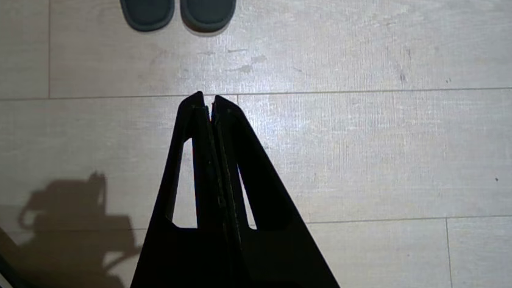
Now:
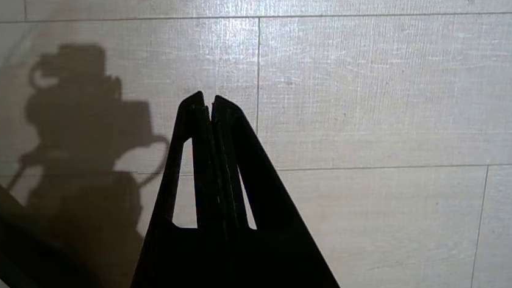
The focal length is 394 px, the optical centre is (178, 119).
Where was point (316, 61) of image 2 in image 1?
[286, 129]
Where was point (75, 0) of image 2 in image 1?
[90, 82]
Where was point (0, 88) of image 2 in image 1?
[22, 153]
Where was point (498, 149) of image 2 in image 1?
[452, 203]
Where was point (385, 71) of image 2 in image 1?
[344, 136]
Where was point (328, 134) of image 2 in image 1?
[303, 191]
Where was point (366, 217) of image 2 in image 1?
[345, 269]
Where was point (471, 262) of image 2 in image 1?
out of view
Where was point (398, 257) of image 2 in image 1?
out of view
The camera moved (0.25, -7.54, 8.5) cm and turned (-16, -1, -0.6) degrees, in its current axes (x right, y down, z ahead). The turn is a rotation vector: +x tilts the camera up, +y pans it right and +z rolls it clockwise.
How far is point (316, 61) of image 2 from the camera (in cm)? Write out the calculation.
In image 1: (286, 129)
Lens distortion: small
Corrected for the turn = (286, 129) rotated by (16, 1, 0.6) degrees = (298, 18)
Parallax in y = 18 - 61 = -43 px
Pixels from centre = 18 - 119 = -101 px
Depth = (focal length * move down - pixels from centre * move ahead) / parallax = (394 * (-7.54) - (-101) * 8.5) / (-43) = (-2970.76 - (-858.5)) / (-43) = -2112.26 / (-43) = 49.1 cm
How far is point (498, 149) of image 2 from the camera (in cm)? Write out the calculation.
In image 1: (452, 203)
Lens distortion: too large to triangulate
Estimated depth: about 51.7 cm
